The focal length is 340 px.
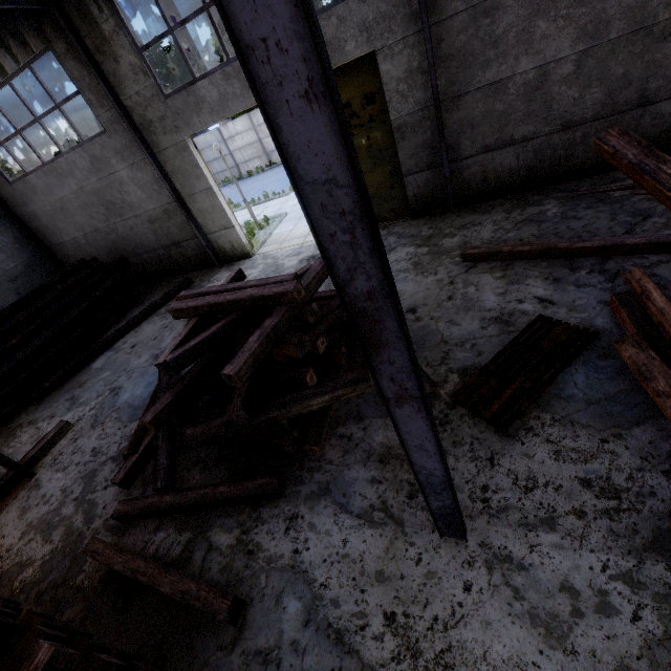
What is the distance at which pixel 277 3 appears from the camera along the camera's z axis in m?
0.97

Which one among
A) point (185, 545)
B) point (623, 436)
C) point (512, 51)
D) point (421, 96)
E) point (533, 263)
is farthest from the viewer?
point (421, 96)

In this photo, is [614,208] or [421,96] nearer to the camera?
[614,208]

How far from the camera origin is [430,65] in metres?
6.93

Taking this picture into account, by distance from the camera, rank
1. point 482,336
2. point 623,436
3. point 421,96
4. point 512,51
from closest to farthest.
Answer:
point 623,436, point 482,336, point 512,51, point 421,96

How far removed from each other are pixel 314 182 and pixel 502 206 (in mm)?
8461

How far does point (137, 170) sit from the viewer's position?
1052 centimetres

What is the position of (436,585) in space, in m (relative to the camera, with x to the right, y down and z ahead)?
(0.95, 2.35, 3.15)

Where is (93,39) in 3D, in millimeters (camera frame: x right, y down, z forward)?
(-6010, -7366, 8344)

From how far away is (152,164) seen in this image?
9969mm

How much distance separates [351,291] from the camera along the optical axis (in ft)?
5.27

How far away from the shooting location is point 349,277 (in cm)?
155

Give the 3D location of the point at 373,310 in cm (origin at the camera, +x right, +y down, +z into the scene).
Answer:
(19, -12, 165)

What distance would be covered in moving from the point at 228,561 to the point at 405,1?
9.95 m

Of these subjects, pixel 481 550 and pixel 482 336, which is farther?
pixel 482 336

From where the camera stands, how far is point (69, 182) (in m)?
11.5

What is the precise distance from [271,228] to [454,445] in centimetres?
1219

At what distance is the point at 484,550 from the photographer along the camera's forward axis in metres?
3.21

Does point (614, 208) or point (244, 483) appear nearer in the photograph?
point (244, 483)

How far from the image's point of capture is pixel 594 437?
362cm

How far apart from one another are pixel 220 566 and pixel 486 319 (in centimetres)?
512

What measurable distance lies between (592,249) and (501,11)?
488cm

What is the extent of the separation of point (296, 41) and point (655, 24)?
8982 mm
